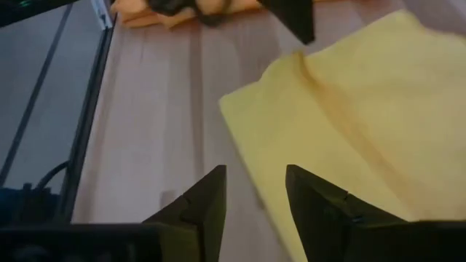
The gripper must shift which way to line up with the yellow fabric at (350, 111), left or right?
Easy: right.
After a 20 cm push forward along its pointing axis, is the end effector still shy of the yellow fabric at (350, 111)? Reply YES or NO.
NO
